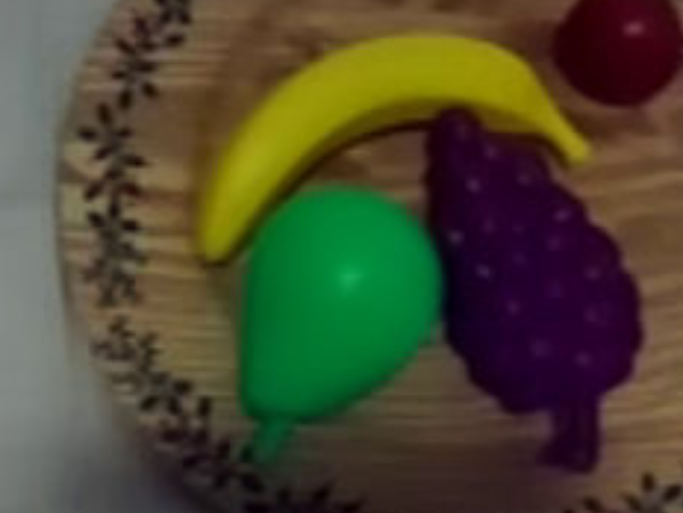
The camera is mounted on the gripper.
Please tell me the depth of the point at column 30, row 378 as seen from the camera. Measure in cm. Close to 38.5 cm.
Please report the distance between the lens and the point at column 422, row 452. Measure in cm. It's roughly 38.2 cm from the lens.
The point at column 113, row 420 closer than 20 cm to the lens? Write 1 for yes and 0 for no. 0
